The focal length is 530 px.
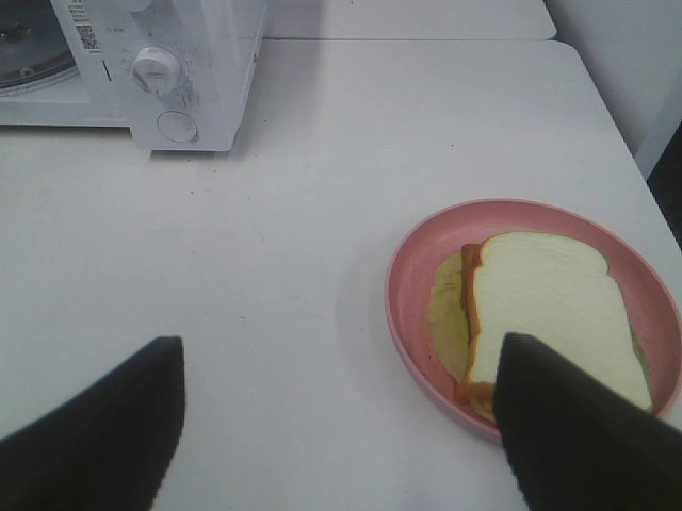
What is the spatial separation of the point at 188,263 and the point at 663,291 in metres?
0.368

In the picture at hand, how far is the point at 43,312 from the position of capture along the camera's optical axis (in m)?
0.420

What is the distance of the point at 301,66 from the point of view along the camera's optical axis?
2.147 ft

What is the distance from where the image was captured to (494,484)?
330 mm

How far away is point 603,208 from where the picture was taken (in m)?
0.491

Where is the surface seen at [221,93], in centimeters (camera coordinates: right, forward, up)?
(-10.6, 47.5, 12.6)

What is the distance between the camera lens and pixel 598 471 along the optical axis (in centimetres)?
8.1

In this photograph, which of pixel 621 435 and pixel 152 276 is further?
pixel 152 276

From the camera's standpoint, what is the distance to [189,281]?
1.435ft

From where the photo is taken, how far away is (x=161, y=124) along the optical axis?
0.500 m

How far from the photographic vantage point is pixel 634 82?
22.74 inches

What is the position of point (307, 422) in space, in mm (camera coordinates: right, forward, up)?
(-22, 358, -126)

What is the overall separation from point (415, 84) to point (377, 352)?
359 mm

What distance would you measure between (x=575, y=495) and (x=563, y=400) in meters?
0.015

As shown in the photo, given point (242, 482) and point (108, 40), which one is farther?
point (108, 40)

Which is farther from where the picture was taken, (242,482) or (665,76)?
(665,76)

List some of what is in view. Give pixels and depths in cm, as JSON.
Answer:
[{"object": "sandwich", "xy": [537, 303], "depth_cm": 36.0}, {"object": "round pink plate", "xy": [410, 267], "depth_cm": 42.4}]

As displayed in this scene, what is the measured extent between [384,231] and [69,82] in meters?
0.335
